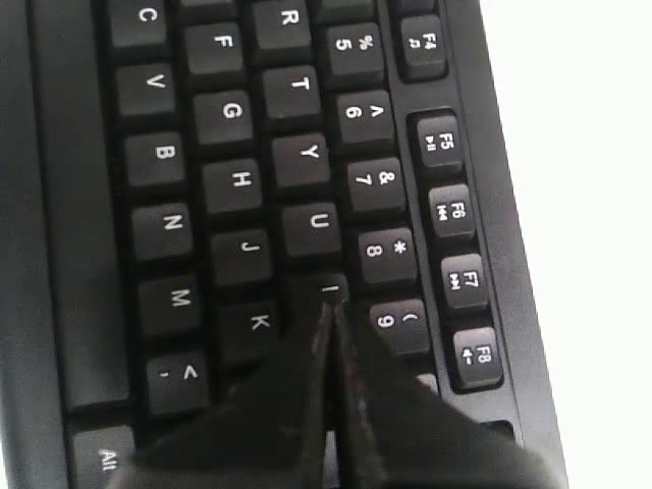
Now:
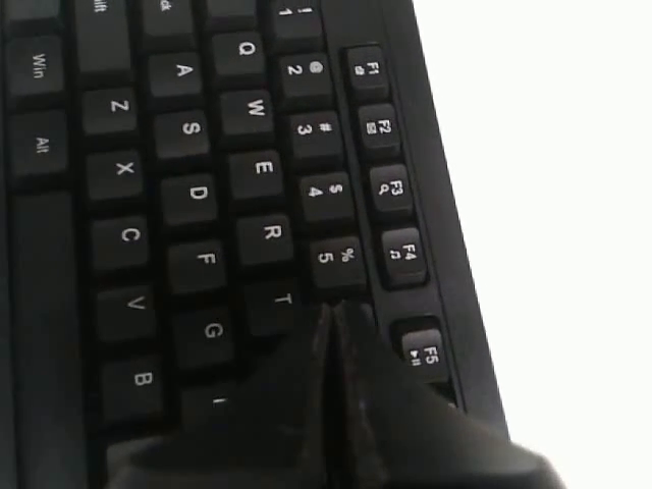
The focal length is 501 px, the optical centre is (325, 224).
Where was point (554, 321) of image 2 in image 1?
[571, 132]
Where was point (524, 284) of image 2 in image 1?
[543, 95]
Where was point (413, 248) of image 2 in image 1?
[432, 37]
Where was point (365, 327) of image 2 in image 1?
on the gripper
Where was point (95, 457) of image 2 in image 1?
[121, 222]
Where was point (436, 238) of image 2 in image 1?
[457, 32]
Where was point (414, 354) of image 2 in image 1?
[429, 139]
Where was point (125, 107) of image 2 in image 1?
out of view
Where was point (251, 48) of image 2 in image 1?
out of view
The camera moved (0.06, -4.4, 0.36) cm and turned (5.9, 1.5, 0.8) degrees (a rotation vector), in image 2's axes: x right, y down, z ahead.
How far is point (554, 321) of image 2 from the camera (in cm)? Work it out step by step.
Match in image 1: (571, 132)
Lens distortion: small
Without the rotation = (571, 132) rotated by (-5.9, -1.5, -0.8) degrees = (551, 182)
Shift in y = 182 - 321 = -139 px
Pixels from centre = 182 - 224 = -42 px
Depth = (focal length · move down - pixels from centre · move ahead) / shift = (501 · (-4.4) - (-42) · 0.36) / (-139) = (-2204.4 - (-15.12)) / (-139) = -2189.28 / (-139) = 15.8 cm
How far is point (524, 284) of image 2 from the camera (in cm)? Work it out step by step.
Match in image 1: (543, 95)
Lens distortion: small
Without the rotation = (543, 95) rotated by (-5.9, -1.5, -0.8) degrees = (522, 147)
Shift in y = 147 - 284 = -137 px
Pixels from centre = 147 - 224 = -77 px
Depth = (focal length · move down - pixels from centre · move ahead) / shift = (501 · (-4.4) - (-77) · 0.36) / (-137) = (-2204.4 - (-27.72)) / (-137) = -2176.68 / (-137) = 15.9 cm
